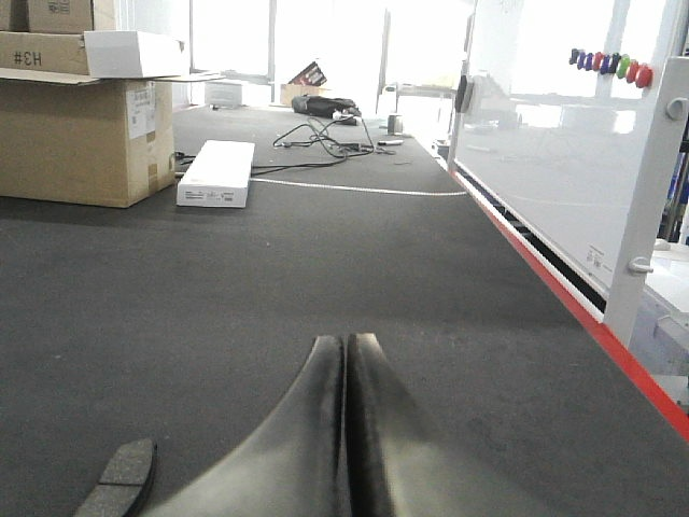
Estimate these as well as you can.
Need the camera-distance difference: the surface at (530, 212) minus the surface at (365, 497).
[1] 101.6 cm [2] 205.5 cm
[1] 101.6 cm

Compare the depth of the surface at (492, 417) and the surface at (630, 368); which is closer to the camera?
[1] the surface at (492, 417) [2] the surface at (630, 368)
[1] the surface at (492, 417)

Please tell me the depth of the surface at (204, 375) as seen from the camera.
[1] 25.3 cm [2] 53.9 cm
[2] 53.9 cm

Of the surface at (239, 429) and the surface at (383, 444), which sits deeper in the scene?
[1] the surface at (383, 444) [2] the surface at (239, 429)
[2] the surface at (239, 429)

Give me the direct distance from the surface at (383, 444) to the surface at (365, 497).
1.4 cm

